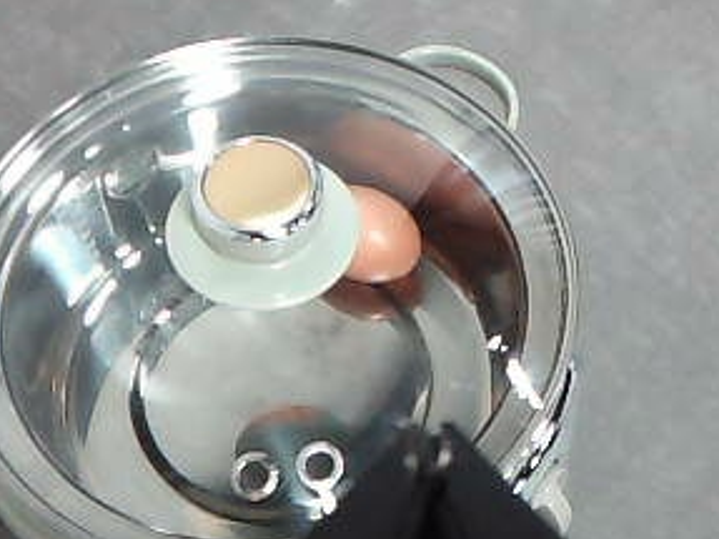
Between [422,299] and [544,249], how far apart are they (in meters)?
0.101

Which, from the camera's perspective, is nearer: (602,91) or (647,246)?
(647,246)

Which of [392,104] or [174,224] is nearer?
[174,224]

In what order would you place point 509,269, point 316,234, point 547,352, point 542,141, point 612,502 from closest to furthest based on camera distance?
point 316,234 → point 547,352 → point 509,269 → point 612,502 → point 542,141

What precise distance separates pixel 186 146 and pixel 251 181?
0.398ft

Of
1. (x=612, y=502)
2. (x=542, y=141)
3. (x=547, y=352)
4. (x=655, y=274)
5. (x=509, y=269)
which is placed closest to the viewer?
(x=547, y=352)

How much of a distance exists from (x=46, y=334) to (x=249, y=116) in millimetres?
130

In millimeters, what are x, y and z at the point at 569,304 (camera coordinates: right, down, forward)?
(83, 14, 444)

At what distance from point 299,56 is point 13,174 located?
13.2 centimetres

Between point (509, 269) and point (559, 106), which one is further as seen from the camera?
point (559, 106)

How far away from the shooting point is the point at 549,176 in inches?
25.21

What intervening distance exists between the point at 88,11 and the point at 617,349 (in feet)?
1.249

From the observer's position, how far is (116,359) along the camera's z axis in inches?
21.14

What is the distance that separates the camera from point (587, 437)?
1.824 feet

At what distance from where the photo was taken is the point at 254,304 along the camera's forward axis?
405mm

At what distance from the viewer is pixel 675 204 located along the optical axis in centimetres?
62.9

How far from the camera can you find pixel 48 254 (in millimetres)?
481

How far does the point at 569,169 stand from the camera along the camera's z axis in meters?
0.643

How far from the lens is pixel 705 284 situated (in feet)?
1.972

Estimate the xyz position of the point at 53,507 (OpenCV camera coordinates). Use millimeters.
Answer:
(-103, 80, 395)

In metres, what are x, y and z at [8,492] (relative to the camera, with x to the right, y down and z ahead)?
(-0.120, 0.076, 0.404)

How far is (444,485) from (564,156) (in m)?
0.553

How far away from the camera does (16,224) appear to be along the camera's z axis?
46.5 cm
